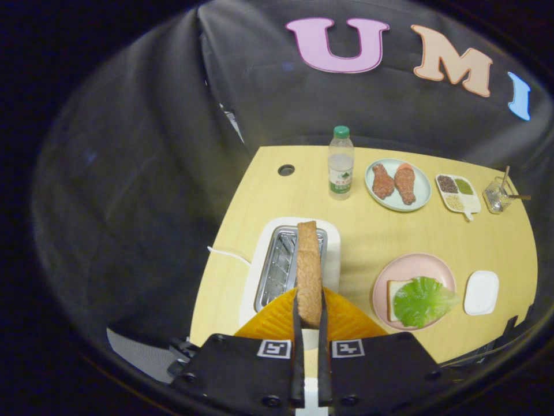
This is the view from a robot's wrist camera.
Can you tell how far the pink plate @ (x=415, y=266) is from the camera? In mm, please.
319
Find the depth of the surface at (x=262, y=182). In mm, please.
617
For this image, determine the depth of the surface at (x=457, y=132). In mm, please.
444
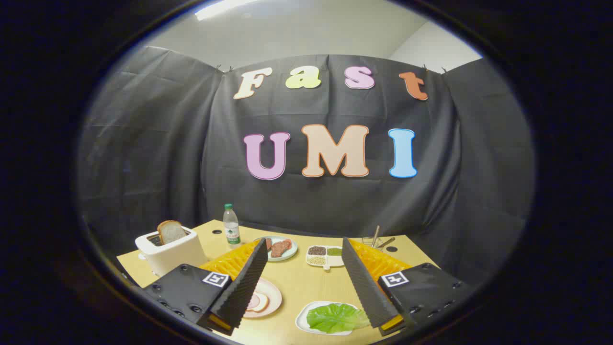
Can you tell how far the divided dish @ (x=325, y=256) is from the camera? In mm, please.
547
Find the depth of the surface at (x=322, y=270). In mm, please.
463
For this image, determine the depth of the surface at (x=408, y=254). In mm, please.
495
